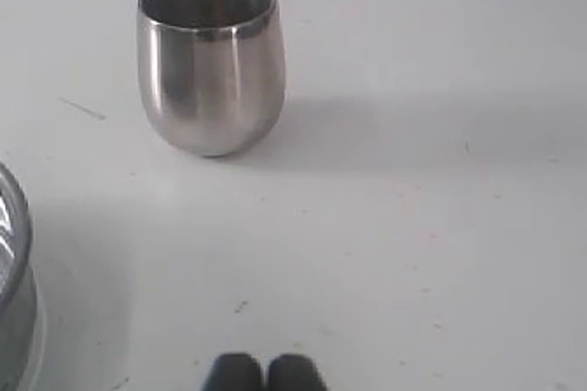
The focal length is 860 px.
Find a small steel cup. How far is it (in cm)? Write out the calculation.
Pixel: (210, 35)
Edges: (138, 64), (283, 64)
Span in the image = 283 - 138 = 145 px
True span: about 7.1 cm
Depth = focal length * true span / span in the image = 860 * 7.1 / 145 = 42.1 cm
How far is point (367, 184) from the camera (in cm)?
41.9
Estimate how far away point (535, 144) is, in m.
0.442
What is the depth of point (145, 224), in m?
0.398
